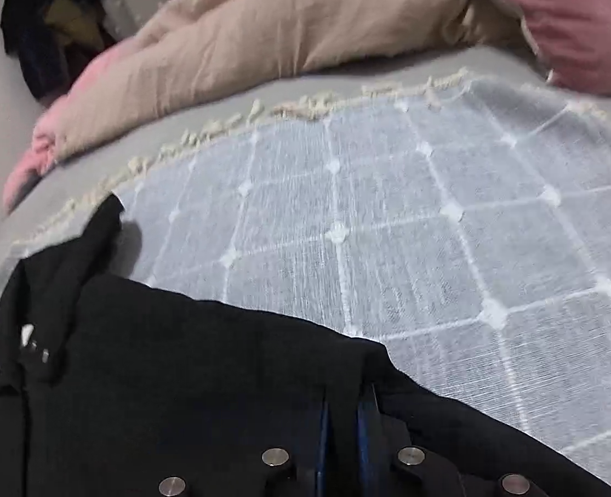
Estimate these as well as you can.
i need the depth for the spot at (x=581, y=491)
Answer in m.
0.057 m
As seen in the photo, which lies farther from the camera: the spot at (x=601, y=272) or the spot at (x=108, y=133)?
The spot at (x=108, y=133)
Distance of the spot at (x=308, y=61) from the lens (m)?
0.379 m
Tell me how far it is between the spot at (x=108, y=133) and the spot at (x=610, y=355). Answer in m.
0.692 m
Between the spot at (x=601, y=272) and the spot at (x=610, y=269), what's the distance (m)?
0.008 m
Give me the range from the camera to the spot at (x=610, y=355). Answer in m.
0.103 m
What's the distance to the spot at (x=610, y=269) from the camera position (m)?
0.128 m
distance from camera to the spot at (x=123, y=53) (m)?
0.606 m
